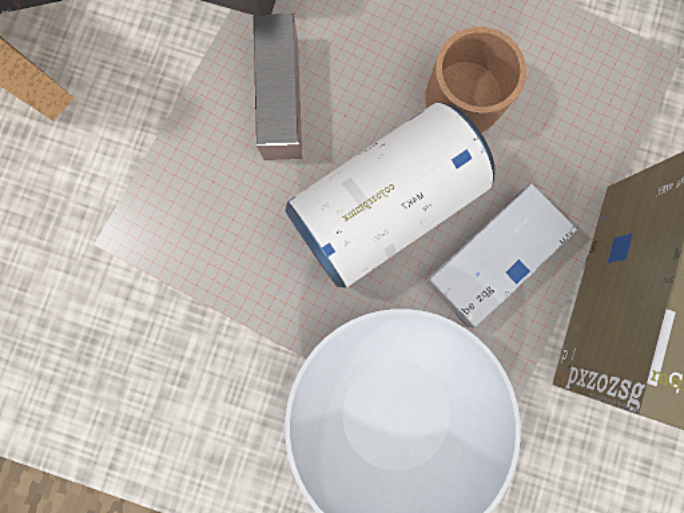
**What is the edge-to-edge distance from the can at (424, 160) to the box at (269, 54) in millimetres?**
29

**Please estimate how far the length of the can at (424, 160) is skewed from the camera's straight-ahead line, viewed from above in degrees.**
55

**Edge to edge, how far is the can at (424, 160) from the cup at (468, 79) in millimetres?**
4

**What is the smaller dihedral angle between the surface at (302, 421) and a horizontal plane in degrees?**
54

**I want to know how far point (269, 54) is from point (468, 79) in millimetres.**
142

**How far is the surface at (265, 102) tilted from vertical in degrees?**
90

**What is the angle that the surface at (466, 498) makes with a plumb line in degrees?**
36

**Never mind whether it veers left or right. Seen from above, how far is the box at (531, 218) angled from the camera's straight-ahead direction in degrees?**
47

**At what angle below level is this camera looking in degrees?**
84

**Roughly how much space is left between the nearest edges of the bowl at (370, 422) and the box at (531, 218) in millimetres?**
13

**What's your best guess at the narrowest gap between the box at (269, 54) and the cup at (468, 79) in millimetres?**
91

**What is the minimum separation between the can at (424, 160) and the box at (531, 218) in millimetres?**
18

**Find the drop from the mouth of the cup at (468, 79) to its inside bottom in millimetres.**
38

